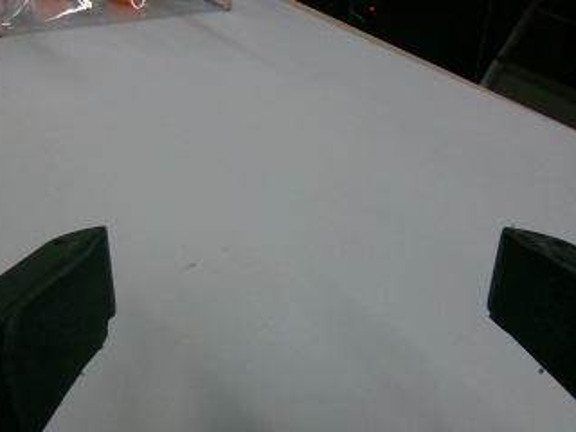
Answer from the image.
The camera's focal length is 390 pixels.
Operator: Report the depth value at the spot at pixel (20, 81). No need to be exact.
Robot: Approximately 0.24 meters.
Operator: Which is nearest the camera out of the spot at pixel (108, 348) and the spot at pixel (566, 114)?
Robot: The spot at pixel (108, 348).
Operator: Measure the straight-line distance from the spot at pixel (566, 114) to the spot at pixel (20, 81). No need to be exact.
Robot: Approximately 1.66 meters.
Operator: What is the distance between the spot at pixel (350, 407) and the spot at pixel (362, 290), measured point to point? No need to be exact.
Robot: Approximately 0.06 meters.
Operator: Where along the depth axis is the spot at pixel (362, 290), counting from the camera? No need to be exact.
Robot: Approximately 0.19 meters.
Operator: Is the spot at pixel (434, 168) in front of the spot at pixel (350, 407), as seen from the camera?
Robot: No.
